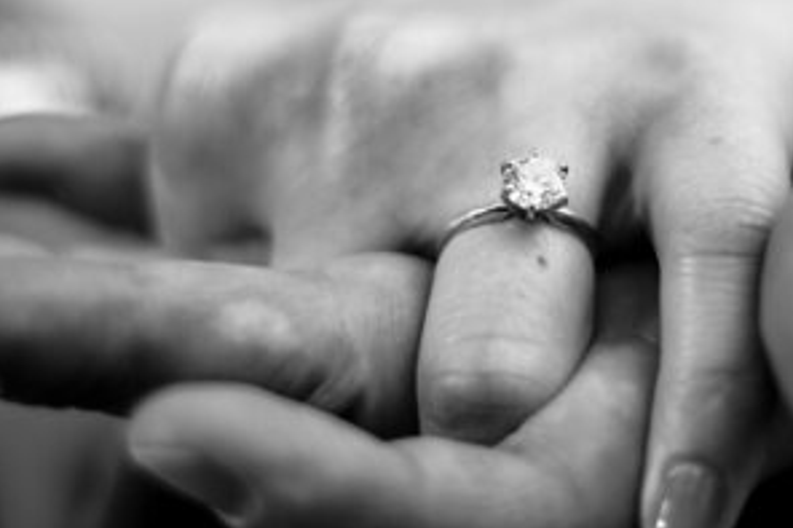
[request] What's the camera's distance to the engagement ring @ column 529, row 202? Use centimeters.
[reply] 30.6 centimeters
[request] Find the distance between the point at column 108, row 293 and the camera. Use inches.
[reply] 10.6 inches
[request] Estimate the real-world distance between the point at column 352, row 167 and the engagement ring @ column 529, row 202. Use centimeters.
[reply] 3.5 centimeters
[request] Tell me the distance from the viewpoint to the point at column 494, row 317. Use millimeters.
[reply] 293 millimeters
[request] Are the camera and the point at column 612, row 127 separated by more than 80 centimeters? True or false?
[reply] False
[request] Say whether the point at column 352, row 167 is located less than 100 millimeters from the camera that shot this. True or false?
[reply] False
